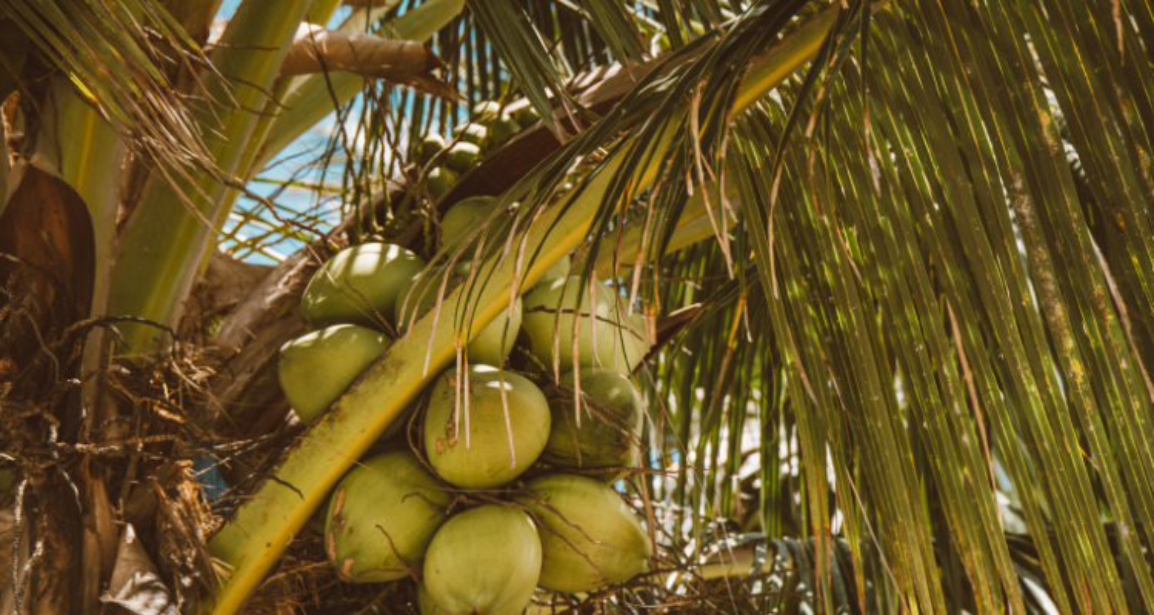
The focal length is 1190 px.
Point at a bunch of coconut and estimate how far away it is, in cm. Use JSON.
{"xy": [480, 432], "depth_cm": 170.2}
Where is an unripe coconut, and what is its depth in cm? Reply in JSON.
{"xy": [383, 518], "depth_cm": 173.4}
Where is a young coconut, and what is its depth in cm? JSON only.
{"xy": [585, 534], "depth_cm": 174.1}
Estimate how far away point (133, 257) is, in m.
2.038
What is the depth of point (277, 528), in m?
1.755
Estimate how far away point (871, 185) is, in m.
1.619
